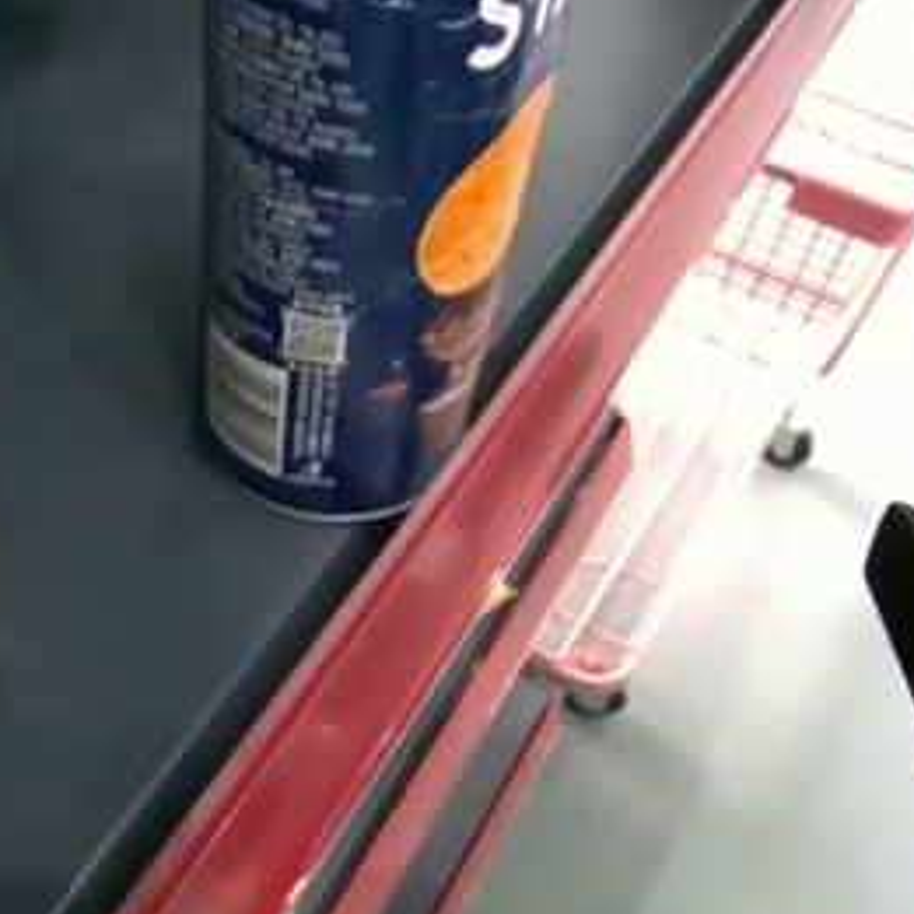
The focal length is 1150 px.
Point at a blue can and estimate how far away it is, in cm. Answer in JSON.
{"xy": [369, 225], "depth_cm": 20.9}
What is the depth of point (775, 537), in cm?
154.3
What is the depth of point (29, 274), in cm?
30.8
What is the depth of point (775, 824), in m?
1.301
